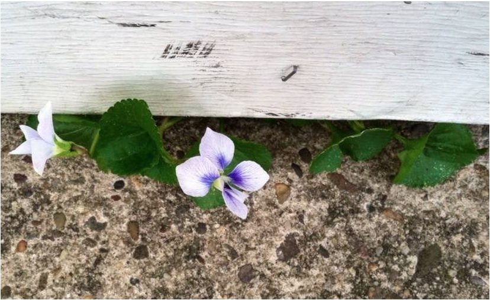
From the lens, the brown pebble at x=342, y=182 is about 30.3 centimeters away.
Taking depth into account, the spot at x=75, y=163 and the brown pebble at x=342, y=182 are 9.8 centimeters apart.
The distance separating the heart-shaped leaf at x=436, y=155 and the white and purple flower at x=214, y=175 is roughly 8.7 centimeters.
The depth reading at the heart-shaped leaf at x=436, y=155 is 29.7 centimeters.
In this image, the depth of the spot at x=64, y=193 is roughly 29.9 centimeters.
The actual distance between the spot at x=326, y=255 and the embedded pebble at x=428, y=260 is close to 3.7 centimeters.
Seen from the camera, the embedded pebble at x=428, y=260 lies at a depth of 29.8 centimeters.
